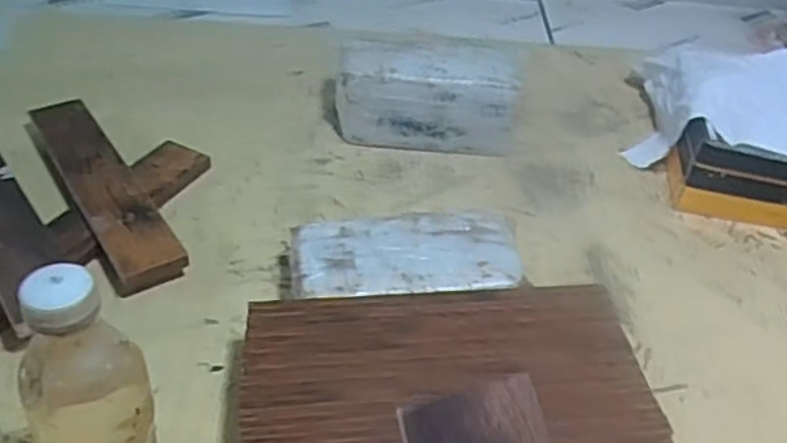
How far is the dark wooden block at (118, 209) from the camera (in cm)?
76.4
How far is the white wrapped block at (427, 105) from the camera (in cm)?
89.5
